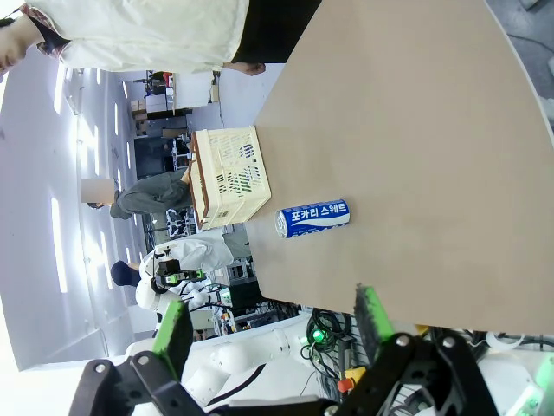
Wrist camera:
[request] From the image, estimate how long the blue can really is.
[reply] ~13.8 centimetres.
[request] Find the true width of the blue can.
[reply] ~5.0 centimetres.
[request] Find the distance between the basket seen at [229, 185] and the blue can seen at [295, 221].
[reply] ~42.6 centimetres.
